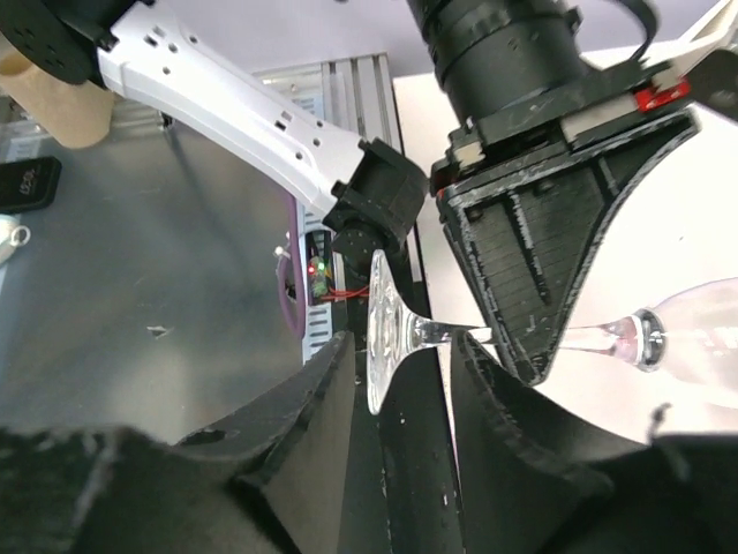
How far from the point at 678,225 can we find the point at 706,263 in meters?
0.050

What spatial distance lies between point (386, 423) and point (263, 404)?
0.381m

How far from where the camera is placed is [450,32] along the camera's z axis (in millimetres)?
209

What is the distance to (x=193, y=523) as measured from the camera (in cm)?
4.7

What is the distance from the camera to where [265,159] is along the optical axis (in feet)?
1.309

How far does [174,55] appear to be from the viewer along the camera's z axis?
36.1 centimetres

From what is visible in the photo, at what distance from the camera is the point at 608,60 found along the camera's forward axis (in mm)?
630

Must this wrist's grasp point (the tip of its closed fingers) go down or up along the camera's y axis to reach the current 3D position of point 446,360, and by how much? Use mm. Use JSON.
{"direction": "down", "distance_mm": 61}

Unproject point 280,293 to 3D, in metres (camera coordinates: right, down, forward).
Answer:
(-0.091, 0.018, 0.527)

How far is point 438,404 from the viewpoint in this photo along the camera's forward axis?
17.99 inches

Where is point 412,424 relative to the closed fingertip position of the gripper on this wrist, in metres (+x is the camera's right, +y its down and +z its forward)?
(0.030, 0.115, 0.303)

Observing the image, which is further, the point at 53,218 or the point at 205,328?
the point at 53,218

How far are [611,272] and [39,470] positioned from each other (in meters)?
0.532

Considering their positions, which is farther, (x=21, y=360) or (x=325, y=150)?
(x=21, y=360)

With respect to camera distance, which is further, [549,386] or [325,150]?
[549,386]

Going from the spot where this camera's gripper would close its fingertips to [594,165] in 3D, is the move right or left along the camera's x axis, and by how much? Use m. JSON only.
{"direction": "right", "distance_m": 0.079}

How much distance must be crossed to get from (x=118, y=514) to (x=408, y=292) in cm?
47.6

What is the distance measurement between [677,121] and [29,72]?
2.129 ft

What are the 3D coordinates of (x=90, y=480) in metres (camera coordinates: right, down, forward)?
(-0.018, 0.013, 0.033)

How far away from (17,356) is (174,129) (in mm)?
317

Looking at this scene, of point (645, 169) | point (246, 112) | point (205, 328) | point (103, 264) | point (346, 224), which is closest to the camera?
point (645, 169)

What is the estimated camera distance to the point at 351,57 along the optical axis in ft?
2.240

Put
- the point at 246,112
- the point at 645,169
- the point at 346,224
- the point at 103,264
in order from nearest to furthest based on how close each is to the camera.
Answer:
the point at 645,169, the point at 246,112, the point at 346,224, the point at 103,264

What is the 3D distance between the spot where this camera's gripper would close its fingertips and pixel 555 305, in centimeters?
8.0

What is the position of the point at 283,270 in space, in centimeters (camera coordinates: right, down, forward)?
(-9.1, -0.7, 54.2)

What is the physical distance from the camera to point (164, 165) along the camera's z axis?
634 mm

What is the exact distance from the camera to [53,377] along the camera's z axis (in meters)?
0.522
